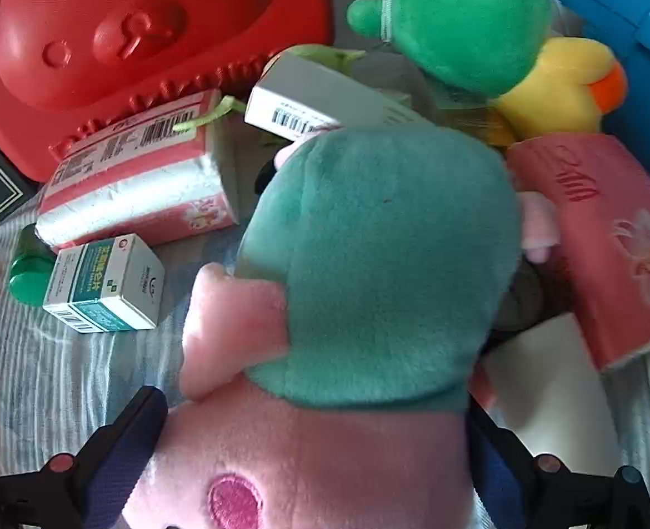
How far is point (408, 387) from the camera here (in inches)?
2.87

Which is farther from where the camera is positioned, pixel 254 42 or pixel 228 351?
pixel 254 42

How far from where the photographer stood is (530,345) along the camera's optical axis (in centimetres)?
10.0

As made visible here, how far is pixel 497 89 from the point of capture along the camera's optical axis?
16.2 cm

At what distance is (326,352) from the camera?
0.243ft

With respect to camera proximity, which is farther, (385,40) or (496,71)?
(385,40)

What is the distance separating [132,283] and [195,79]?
14.5 cm

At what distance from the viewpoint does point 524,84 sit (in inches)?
5.85

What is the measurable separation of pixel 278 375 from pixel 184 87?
0.206 metres

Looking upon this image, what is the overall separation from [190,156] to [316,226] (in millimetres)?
92

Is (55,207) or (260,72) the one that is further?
(260,72)

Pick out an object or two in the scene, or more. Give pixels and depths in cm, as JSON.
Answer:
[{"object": "pink pig plush", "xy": [303, 502], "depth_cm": 5.9}]

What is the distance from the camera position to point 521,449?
0.068 meters

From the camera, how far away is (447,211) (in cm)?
8.3

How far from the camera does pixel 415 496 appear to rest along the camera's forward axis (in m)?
0.064

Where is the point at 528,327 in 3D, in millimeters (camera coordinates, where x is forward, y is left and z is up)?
(109, -75, -21)

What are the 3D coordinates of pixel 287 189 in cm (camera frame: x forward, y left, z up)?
(9.0, 1.0, 2.0)

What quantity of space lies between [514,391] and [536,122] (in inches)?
6.00
